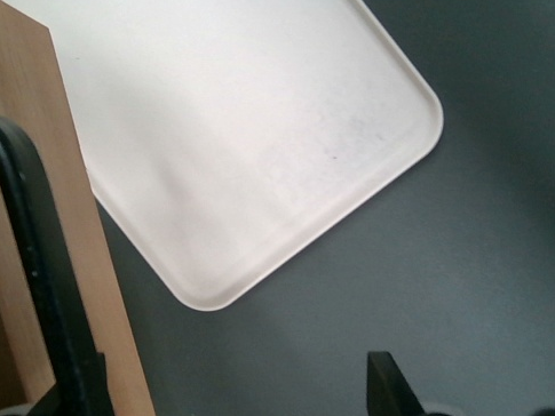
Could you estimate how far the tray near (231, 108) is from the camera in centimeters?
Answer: 36.9 cm
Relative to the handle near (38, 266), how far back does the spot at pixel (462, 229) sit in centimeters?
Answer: 26.5 cm
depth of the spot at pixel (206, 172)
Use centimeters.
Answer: 37.5 cm
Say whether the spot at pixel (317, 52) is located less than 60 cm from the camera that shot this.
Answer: Yes
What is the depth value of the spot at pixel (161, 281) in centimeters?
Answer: 38.9 cm
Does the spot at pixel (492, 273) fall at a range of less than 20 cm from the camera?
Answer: No
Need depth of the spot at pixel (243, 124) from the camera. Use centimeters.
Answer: 37.0 cm
